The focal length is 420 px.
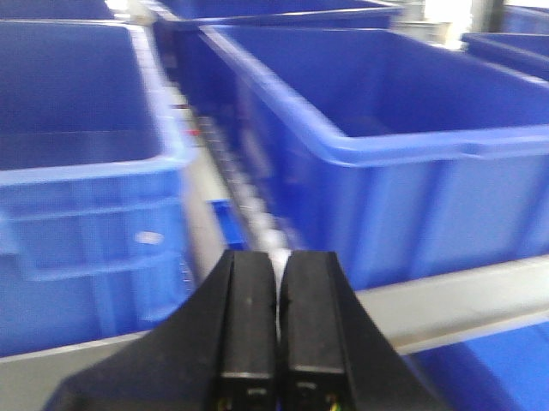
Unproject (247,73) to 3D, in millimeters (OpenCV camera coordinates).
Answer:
(-19, -128, 479)

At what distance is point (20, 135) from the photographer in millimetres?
615

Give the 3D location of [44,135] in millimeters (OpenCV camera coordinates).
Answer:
(-319, -74, 617)

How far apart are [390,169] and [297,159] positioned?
111 mm

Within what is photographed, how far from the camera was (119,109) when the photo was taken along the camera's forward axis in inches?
24.84

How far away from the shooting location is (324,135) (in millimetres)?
327

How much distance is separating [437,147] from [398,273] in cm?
13.8

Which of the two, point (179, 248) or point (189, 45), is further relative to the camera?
point (189, 45)

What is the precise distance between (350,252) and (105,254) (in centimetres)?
20.5

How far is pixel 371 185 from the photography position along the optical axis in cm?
33.0

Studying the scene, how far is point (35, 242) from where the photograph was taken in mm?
274

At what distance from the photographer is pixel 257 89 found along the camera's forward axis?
0.451 m

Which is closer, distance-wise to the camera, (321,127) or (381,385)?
(381,385)

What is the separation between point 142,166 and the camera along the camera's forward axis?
268 millimetres

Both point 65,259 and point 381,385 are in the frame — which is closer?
point 381,385

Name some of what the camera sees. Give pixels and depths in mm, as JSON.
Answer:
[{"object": "shelf rail", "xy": [480, 290], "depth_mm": 451}]

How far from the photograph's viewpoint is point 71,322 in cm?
32.1

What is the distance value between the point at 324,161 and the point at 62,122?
449 millimetres
